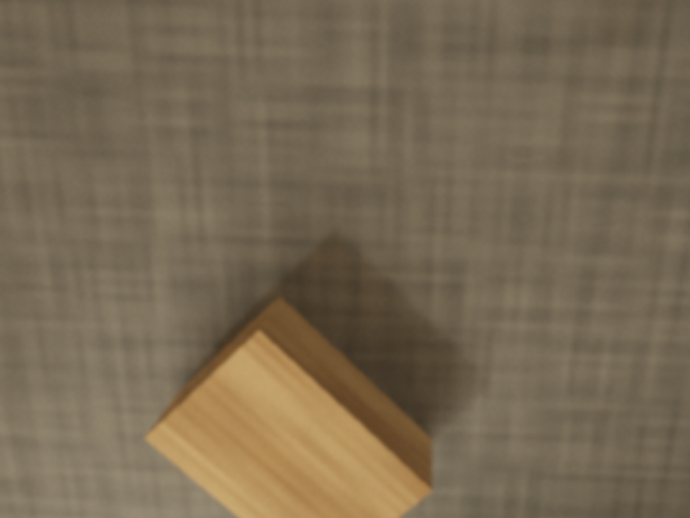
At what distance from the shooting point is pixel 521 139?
0.195 metres

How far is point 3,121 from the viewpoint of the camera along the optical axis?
0.211 meters

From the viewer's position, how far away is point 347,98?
0.197 meters

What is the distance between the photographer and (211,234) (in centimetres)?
21.3

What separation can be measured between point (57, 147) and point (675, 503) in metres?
0.221

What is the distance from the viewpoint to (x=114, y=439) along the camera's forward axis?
0.237 meters

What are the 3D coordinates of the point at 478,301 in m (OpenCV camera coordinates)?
(0.041, 0.013, 0.209)

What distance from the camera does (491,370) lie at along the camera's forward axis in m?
0.215

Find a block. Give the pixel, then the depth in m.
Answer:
[296, 442], 0.198 m

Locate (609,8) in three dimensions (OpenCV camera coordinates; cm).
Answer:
(7.0, -6.5, 18.2)

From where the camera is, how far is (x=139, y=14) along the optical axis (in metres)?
0.198

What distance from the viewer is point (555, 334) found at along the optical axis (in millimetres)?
209
